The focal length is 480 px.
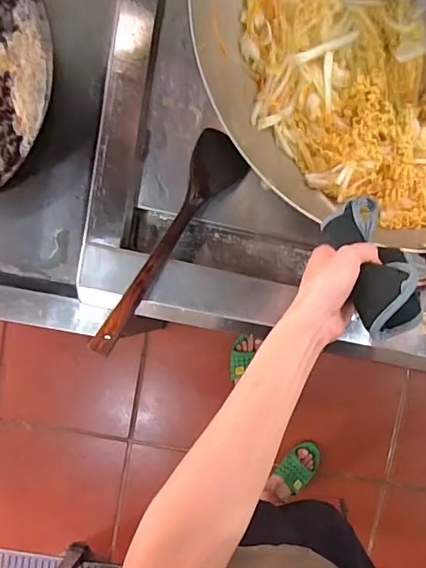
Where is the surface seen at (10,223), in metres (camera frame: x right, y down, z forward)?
(-0.350, -0.096, 0.936)

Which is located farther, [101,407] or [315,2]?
[101,407]

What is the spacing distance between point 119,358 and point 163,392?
0.173m

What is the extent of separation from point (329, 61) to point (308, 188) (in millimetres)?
153

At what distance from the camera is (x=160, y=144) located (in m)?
0.695

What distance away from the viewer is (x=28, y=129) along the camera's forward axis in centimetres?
83.6

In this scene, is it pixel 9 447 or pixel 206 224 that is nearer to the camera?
pixel 206 224

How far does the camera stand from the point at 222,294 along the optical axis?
2.140 ft

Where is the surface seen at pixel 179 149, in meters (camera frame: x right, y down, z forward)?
(-0.038, -0.173, 0.688)

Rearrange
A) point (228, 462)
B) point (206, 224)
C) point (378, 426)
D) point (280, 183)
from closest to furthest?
point (228, 462) < point (280, 183) < point (206, 224) < point (378, 426)

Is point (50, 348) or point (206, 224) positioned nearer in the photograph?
point (206, 224)

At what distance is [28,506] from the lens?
148.1 centimetres

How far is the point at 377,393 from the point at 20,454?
1.107m

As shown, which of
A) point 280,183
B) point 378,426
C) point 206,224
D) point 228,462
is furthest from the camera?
point 378,426

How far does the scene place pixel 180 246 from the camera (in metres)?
0.763

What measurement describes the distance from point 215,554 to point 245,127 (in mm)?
460

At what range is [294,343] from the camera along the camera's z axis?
16.71 inches

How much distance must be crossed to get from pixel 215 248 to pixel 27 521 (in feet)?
4.066

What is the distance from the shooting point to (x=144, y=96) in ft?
2.280

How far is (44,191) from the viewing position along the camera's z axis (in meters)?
0.947

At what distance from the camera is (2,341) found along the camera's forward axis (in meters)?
1.453

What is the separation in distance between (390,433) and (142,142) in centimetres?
115.7

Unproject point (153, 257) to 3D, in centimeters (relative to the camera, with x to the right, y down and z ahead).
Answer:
(-7.2, -2.8, 64.4)
